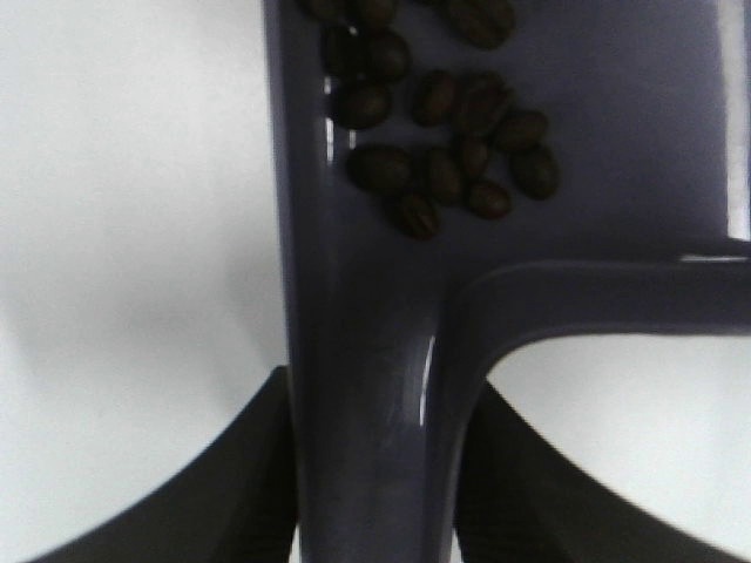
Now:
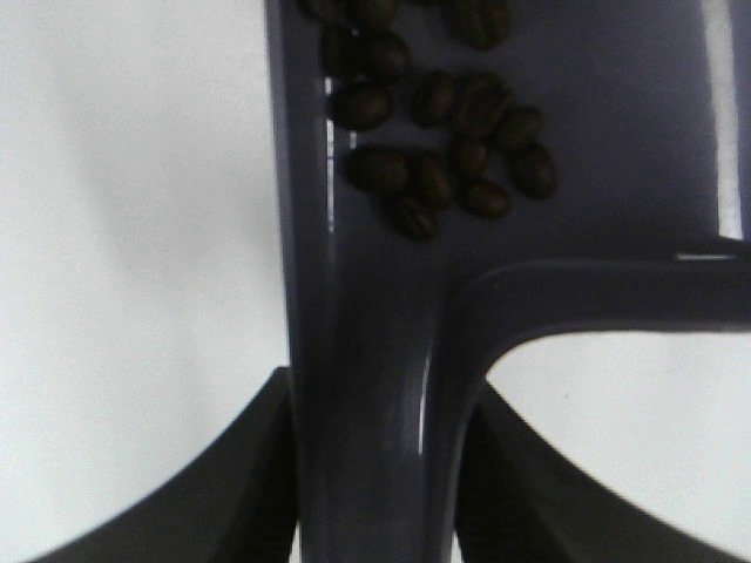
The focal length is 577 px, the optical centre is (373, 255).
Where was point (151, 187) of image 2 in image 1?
[82, 319]
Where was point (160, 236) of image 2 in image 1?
[94, 375]
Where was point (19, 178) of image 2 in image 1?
out of view
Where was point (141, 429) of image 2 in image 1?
out of view
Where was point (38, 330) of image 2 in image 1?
out of view
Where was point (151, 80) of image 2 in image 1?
[77, 196]
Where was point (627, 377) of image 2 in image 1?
hidden
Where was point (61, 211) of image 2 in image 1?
out of view
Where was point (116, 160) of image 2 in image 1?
[36, 288]
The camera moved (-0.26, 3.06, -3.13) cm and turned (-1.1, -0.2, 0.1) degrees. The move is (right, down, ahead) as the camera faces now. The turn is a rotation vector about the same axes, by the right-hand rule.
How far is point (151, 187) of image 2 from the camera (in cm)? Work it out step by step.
Match in image 1: (82, 319)
Lens distortion: small
Without the rotation = (82, 319) rotated by (1.1, 0.2, -0.1) degrees = (85, 308)
Parallax in y = 308 − 187 = 121 px
Pixels from centre = 308 − 255 = 53 px
Depth = (focal length × move down − pixels from centre × move ahead) / parallax = (577 × 3.06 − 53 × (-3.13)) / 121 = (1765.62 − (-165.89)) / 121 = 1931.51 / 121 = 16.0 cm
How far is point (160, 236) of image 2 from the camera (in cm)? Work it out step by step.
Match in image 1: (94, 375)
Lens distortion: small
Without the rotation = (94, 375) rotated by (1.1, 0.2, -0.1) degrees = (98, 364)
Parallax in y = 364 − 236 = 128 px
Pixels from centre = 364 − 255 = 109 px
Depth = (focal length × move down − pixels from centre × move ahead) / parallax = (577 × 3.06 − 109 × (-3.13)) / 128 = (1765.62 − (-341.17)) / 128 = 2106.79 / 128 = 16.5 cm
